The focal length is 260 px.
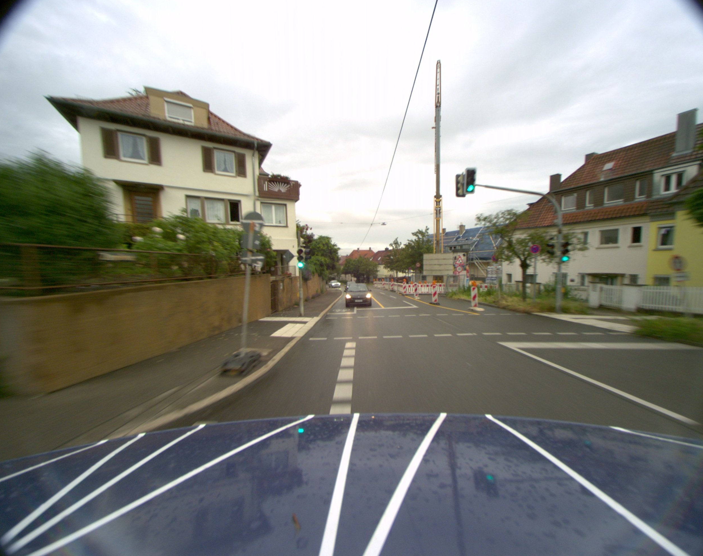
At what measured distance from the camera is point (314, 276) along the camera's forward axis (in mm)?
24789

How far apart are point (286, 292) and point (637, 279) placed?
71.7 feet

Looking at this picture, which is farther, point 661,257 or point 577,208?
point 577,208

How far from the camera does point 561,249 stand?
1032 centimetres

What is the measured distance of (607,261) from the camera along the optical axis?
17097 mm

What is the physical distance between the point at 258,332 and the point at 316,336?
1.98 meters

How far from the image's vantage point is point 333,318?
12.1 metres

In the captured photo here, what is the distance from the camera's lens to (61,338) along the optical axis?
358 centimetres

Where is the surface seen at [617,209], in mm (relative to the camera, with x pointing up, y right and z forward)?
(4532, 17757, 16890)

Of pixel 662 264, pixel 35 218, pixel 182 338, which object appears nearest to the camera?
pixel 35 218

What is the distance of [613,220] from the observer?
16.6 meters

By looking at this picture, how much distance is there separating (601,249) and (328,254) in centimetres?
2472

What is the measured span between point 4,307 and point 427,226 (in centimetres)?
3434

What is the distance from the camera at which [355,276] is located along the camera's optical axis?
7984 cm

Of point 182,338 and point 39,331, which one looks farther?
point 182,338

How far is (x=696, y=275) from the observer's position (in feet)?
38.0

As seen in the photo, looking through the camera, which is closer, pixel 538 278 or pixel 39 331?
pixel 39 331

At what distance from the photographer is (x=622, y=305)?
11.5 metres

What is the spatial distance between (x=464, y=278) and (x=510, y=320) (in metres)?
12.7

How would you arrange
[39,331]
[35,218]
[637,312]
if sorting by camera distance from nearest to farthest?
1. [39,331]
2. [35,218]
3. [637,312]

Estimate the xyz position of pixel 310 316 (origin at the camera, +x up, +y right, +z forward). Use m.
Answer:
(-1.82, -1.89, 12.11)

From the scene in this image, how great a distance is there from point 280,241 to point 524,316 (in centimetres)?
1406

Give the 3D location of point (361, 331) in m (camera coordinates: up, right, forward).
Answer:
(-1.84, 0.35, 8.72)
